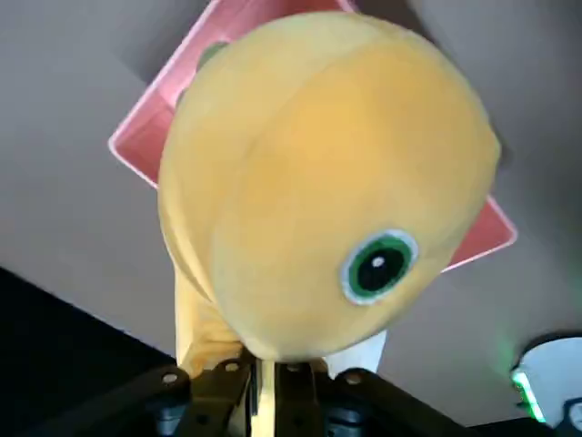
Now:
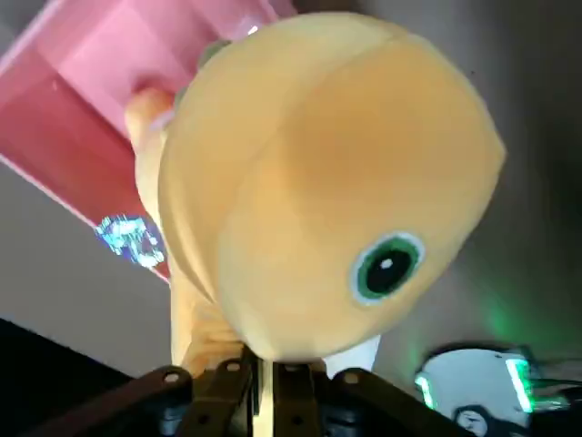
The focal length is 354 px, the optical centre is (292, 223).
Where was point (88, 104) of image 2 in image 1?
hidden
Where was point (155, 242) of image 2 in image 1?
hidden
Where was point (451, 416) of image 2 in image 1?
[561, 409]
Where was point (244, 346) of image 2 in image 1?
moved
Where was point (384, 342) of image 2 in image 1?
[472, 336]
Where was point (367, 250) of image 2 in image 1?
moved
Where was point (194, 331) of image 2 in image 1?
moved
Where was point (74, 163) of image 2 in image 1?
hidden
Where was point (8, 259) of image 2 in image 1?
[124, 276]
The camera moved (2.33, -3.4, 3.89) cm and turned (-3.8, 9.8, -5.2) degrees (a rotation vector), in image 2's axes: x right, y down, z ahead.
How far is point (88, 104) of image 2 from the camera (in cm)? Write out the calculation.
In image 1: hidden, so can't triangulate
Depth by eye ≈ 34.4 cm
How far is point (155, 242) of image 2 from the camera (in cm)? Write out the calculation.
In image 1: hidden, so can't triangulate
Depth by eye ≈ 29.9 cm
